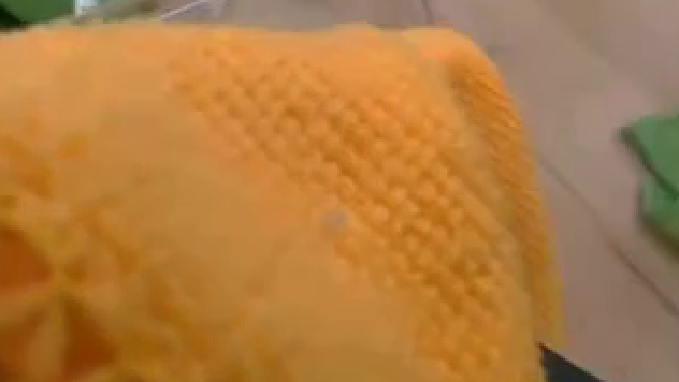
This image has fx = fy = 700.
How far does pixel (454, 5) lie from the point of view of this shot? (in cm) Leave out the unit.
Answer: 35.1
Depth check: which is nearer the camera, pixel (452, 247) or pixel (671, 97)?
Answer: pixel (452, 247)
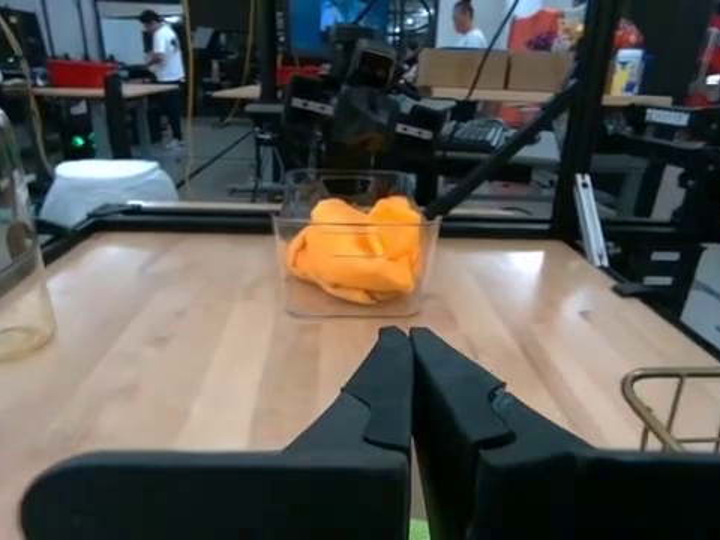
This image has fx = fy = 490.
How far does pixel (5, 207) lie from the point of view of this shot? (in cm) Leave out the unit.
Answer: 39.0
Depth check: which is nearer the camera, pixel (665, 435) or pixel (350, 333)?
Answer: pixel (665, 435)
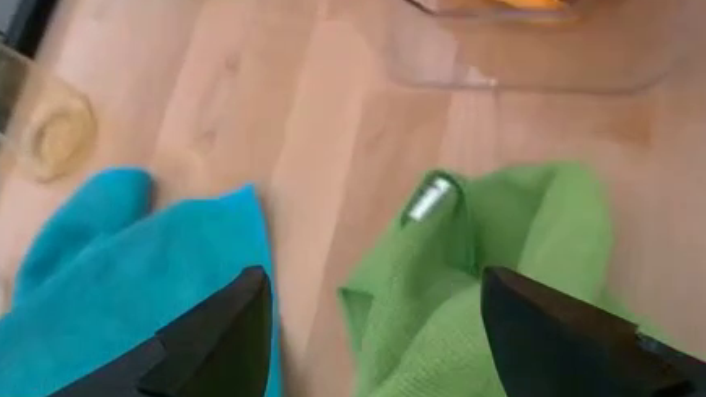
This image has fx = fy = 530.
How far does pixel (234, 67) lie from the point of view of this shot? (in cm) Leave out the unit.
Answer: 34.5
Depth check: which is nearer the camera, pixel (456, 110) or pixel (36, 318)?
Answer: pixel (36, 318)
